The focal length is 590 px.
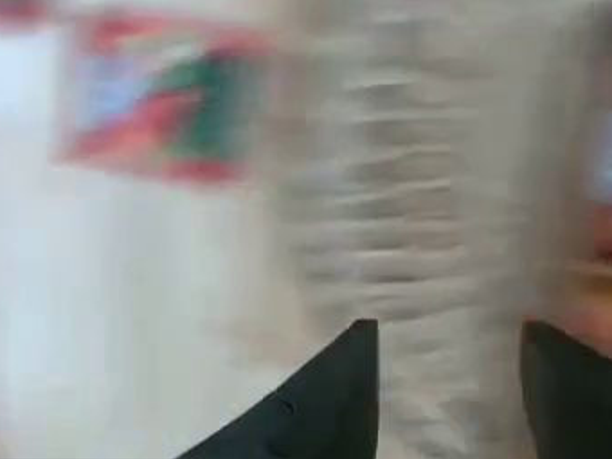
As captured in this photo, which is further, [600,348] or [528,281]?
[528,281]

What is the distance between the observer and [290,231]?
256mm

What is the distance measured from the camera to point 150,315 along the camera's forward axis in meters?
0.28

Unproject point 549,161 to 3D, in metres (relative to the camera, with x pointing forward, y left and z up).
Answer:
(0.223, -0.098, 0.028)

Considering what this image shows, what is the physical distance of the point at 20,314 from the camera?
30.2 centimetres

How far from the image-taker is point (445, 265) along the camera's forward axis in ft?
0.79

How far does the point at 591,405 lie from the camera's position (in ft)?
0.23

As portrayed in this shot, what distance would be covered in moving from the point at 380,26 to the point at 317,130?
4.8 cm

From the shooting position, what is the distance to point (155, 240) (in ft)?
0.91

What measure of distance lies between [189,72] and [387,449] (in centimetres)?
18.9

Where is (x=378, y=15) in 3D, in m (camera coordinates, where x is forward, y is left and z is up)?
(0.229, -0.029, 0.084)

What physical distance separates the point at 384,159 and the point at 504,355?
0.10 meters

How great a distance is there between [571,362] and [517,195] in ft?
0.52

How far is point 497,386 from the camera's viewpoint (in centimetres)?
24.7

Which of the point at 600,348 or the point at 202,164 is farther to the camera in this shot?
the point at 202,164

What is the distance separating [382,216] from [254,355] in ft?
0.30

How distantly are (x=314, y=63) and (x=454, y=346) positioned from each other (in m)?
0.13

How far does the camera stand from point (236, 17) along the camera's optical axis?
24.7 cm

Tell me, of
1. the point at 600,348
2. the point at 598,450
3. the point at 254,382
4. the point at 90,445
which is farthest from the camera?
the point at 90,445

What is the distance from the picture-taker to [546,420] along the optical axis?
87 millimetres

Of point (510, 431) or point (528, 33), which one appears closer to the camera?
point (528, 33)

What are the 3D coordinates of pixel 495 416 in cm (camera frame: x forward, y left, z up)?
(25.0, -8.5, -8.4)

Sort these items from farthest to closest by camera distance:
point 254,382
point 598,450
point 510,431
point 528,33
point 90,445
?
point 90,445 > point 254,382 > point 510,431 > point 528,33 > point 598,450
